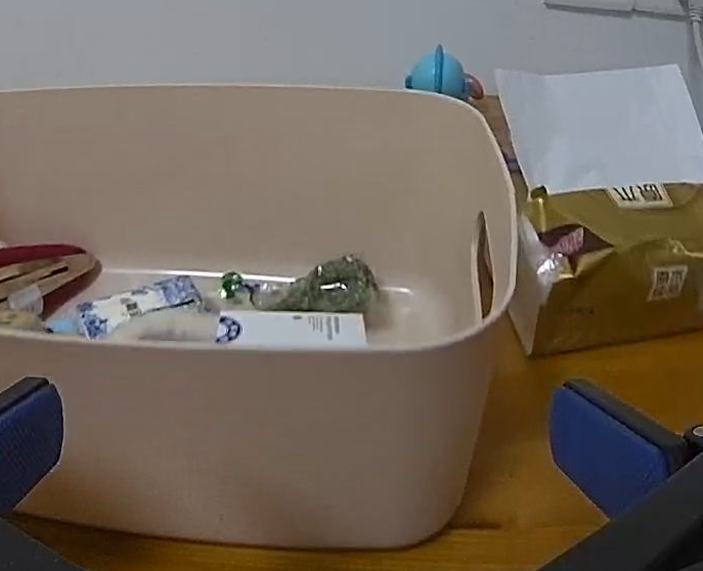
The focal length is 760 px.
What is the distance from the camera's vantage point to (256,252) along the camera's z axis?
0.414 m

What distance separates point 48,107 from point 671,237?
32.9 cm

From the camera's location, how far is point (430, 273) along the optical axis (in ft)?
1.294

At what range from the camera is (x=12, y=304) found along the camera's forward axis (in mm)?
366

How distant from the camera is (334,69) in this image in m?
0.661

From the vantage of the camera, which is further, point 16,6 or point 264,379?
point 16,6

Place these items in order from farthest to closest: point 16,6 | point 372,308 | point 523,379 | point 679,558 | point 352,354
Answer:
point 16,6, point 372,308, point 523,379, point 352,354, point 679,558

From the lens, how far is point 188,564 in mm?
277

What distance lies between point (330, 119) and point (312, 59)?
1.010 ft

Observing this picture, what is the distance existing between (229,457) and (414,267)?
0.188 meters

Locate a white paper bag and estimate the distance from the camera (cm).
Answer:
(606, 125), 40.3 cm

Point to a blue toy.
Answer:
(437, 74)

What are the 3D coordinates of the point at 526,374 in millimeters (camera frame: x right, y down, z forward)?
(86, 44, 370)

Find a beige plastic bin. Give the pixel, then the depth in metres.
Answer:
[222, 452], 0.236 metres

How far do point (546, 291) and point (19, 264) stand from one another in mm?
267

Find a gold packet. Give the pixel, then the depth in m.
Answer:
(642,248), 0.350 m

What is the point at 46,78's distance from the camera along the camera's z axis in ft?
2.187

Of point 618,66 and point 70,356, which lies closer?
point 70,356

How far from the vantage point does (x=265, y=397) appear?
21.8 centimetres

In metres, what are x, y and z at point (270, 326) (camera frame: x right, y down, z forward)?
(-0.031, 0.016, 0.295)

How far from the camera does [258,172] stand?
1.279 ft
